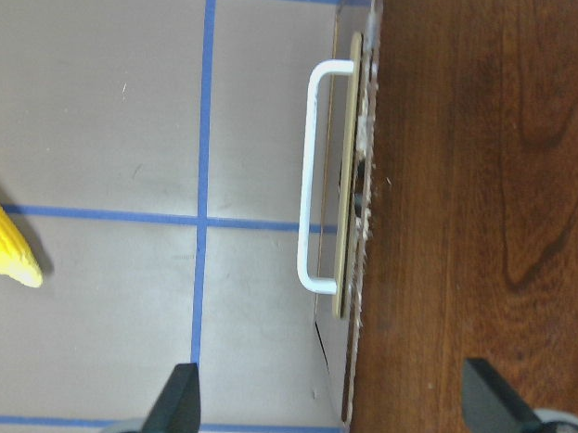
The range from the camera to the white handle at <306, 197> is 320 mm.
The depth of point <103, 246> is 469 mm.
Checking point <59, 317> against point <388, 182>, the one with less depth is point <388, 182>.
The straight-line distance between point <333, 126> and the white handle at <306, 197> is 138 mm.
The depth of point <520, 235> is 269 mm.
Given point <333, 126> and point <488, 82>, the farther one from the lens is point <333, 126>.
